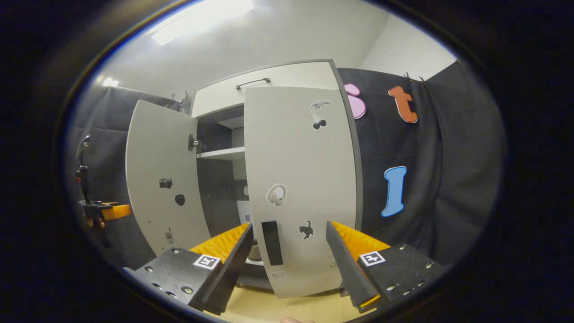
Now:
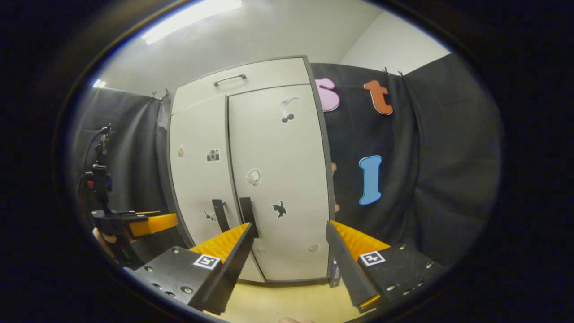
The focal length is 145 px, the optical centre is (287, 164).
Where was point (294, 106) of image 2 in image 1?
[324, 112]
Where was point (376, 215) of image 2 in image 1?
[396, 227]
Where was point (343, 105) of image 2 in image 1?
[369, 112]
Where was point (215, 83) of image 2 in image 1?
[237, 87]
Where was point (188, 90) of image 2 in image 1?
[208, 93]
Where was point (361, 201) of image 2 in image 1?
[383, 212]
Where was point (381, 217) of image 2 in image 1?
[401, 228]
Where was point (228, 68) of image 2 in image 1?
[252, 71]
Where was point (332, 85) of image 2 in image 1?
[357, 91]
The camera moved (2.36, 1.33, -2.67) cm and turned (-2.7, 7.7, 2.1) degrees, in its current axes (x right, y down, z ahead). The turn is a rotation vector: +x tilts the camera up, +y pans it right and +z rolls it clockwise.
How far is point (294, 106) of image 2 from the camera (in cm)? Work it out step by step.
Same point in image 1: (324, 112)
Lens distortion: too large to triangulate
Estimated depth ~ 37.3 cm
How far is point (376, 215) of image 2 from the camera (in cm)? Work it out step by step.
Same point in image 1: (396, 227)
Lens distortion: too large to triangulate
Estimated depth ~ 76.0 cm
